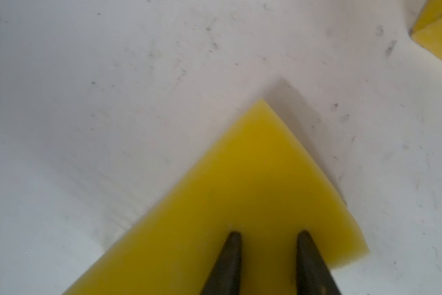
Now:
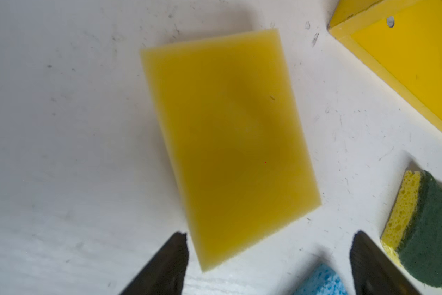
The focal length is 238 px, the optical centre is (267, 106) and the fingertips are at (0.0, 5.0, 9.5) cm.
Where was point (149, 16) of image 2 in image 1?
[186, 30]
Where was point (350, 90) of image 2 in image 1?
out of view
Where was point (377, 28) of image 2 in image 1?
out of view
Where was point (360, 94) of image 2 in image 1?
out of view
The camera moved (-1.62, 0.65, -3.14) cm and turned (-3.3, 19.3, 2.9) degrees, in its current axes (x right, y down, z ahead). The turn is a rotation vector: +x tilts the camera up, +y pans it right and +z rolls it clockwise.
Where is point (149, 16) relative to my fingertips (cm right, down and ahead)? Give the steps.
Match in image 1: (186, 30)
Lens distortion: small
Corrected for the turn = (186, 30) rotated by (3.3, -19.3, -2.9) degrees = (71, 4)
Parallax in x = 71 − 149 = -78 px
Pixels from centre = 71 − 267 = -196 px
Depth = (focal length × move right − pixels from centre × move ahead) / parallax = (238 × (-1.62) − (-196) × (-3.14)) / (-78) = (-385.56 − 615.44) / (-78) = -1001 / (-78) = 12.8 cm
Right of the camera ≈ -6.4 cm
Down from the camera ≈ -4.5 cm
From the fingertips = (right, down, depth) − fingertips = (-6.4, -4.5, 12.8) − (0.0, 5.0, 9.5) = (-6.4, -9.5, 3.3) cm
Is that point where the fingertips would close? no
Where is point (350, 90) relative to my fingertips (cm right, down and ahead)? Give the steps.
Match in image 1: out of view, so can't triangulate
Estimated depth ≈ 18.8 cm
Right of the camera = (x − centre x) × depth / focal length = (350 − 267) × 18.8 / 238 = 6.6 cm
Down from the camera = (y − centre y) × depth / focal length = (90 − 106) × 18.8 / 238 = -1.3 cm
From the fingertips = (right, down, depth) − fingertips = (6.6, -1.3, 18.8) − (0.0, 5.0, 9.5) = (6.6, -6.3, 9.3) cm
Is that point where the fingertips would close? no
